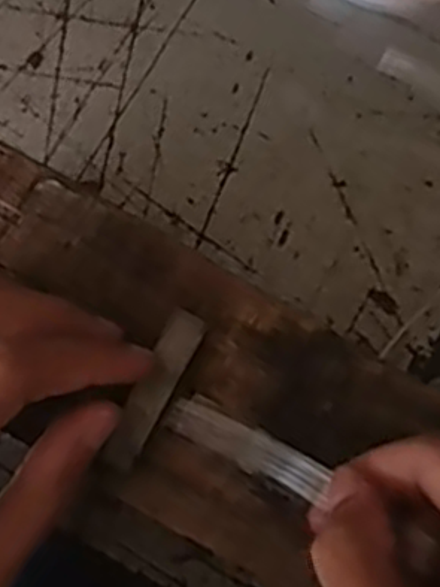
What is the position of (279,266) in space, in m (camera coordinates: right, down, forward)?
(0.021, -0.010, 0.312)

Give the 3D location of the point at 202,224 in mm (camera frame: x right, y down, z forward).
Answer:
(-6, -24, 313)

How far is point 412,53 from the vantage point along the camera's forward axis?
1.063ft

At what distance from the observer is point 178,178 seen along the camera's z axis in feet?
1.036

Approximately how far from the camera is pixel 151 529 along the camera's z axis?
0.300 metres

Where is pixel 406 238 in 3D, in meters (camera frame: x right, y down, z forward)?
(0.065, -0.019, 0.314)

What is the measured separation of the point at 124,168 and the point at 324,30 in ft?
0.294

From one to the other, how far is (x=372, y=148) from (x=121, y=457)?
142 mm

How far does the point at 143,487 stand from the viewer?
25.3 centimetres

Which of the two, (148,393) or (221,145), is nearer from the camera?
(148,393)

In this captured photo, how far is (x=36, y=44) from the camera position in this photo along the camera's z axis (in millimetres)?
322

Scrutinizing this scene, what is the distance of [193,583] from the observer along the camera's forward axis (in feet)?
0.978

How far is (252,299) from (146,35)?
0.397 ft

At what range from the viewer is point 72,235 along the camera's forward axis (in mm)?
261

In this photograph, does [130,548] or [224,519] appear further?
[130,548]

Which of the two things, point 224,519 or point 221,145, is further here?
point 221,145

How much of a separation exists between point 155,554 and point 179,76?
6.31 inches

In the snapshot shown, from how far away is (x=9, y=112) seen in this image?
318 mm

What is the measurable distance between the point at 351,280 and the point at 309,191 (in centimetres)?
3.4

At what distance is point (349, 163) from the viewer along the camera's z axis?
317 millimetres
